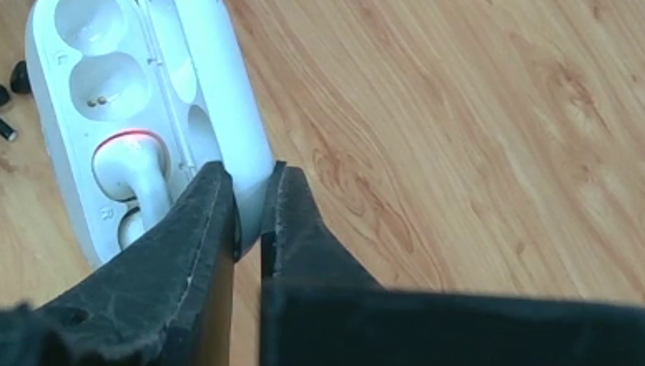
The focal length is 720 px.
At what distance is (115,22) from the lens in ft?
0.48

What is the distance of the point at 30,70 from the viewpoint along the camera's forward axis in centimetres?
14.6

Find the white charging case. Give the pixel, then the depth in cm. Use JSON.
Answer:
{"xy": [107, 103], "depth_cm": 14.6}

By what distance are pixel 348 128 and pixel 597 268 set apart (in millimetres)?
193

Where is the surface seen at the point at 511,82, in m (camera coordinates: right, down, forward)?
(0.126, -0.069, 0.487)

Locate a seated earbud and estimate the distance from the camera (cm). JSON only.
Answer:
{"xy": [128, 160], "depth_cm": 14.1}

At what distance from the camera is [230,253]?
0.10 m

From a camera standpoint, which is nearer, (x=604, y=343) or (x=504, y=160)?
(x=604, y=343)

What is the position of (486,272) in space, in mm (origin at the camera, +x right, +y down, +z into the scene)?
(99, 53, 454)

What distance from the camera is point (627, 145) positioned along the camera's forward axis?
0.52 m

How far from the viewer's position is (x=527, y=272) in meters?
0.47

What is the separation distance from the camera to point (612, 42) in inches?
20.90

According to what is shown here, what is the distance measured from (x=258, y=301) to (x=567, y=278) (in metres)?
0.43

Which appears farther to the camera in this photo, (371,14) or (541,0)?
(541,0)

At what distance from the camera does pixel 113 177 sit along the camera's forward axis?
0.14 m

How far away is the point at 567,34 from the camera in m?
0.52

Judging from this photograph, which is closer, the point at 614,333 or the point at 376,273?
the point at 614,333

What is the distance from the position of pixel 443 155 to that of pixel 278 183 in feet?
1.11

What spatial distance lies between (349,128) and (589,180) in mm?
178
